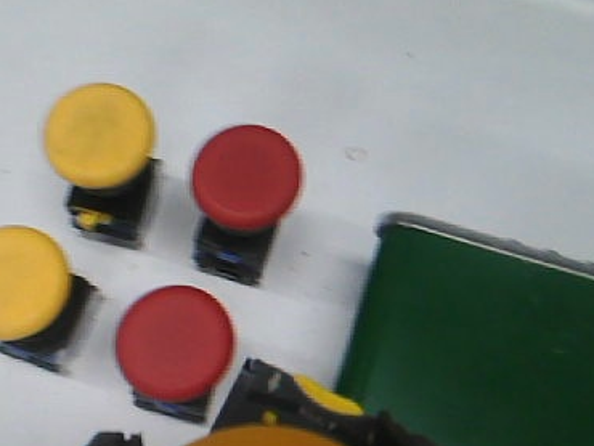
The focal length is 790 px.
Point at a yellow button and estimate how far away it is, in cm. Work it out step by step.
Location: (100, 130)
Edges: (45, 136), (154, 136)
Span in pixels = 154 − 45 = 109 px
Actual span ≈ 3.7 cm
Depth = focal length × actual span / span in pixels = 790 × 3.7 / 109 = 26.8 cm
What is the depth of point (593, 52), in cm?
36.0
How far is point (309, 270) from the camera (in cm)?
33.4
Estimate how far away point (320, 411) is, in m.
0.132
